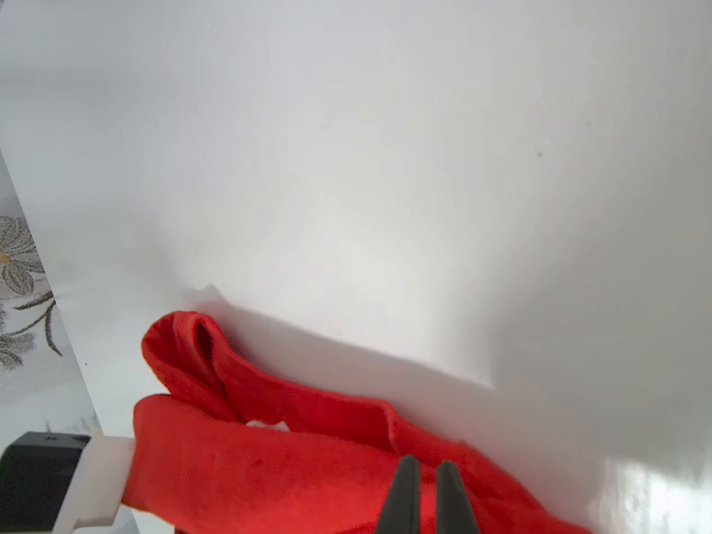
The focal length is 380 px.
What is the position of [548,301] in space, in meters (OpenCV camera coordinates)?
(0.045, 0.007, 0.082)

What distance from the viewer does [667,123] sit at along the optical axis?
5.9cm

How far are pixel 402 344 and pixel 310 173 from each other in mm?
61

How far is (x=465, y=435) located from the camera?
11.2cm

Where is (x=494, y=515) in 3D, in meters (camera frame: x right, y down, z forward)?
(0.039, 0.066, 0.102)

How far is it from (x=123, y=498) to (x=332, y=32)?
0.228 m

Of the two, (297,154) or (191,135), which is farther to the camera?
(191,135)

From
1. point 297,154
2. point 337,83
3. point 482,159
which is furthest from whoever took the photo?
point 297,154

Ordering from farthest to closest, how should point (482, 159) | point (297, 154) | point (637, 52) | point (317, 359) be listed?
point (317, 359) > point (297, 154) > point (482, 159) > point (637, 52)

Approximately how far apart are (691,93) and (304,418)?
0.550ft

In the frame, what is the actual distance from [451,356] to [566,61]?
0.074 meters

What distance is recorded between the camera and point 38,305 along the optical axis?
63.9 centimetres

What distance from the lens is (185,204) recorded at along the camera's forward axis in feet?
0.683

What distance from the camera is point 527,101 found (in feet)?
0.248

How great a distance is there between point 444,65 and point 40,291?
0.730 metres

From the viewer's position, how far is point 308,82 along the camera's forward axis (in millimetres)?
122

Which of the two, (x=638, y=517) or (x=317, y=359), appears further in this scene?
(x=317, y=359)

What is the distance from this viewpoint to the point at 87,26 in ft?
0.810

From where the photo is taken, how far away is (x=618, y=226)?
0.068 metres

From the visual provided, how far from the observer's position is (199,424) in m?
0.196

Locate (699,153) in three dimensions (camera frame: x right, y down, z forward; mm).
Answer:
(59, -18, 57)

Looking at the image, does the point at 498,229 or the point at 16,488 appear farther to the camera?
the point at 16,488

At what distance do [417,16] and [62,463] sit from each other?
0.229 meters
